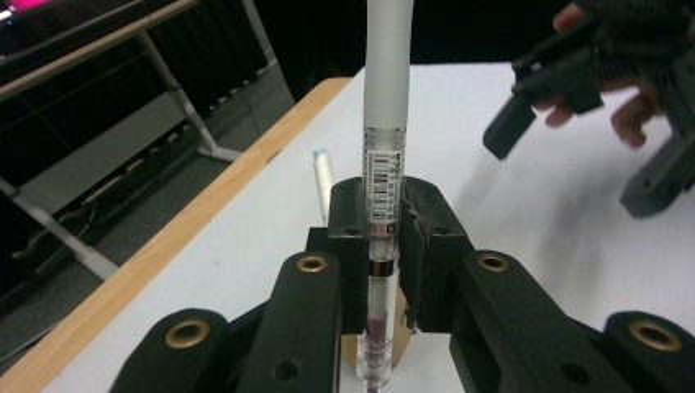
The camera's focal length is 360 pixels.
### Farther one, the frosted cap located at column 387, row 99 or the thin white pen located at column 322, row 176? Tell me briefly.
The thin white pen lies farther out.

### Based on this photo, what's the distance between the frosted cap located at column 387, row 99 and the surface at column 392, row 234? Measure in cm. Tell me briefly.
About 3.5 centimetres, straight-line.

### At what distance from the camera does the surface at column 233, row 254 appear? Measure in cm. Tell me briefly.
Its depth is about 38.3 centimetres.

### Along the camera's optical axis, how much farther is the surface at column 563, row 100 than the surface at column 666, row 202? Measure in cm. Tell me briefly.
Estimated 7.2 centimetres.

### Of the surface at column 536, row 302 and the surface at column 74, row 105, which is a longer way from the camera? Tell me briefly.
The farther one is the surface at column 74, row 105.

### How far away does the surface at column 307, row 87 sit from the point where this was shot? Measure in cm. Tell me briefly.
Estimated at 163.5 centimetres.

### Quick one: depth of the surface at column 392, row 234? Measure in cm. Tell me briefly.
That's 9.5 centimetres.

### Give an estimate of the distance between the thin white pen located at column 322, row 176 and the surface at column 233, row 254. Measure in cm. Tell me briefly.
About 18.3 centimetres apart.

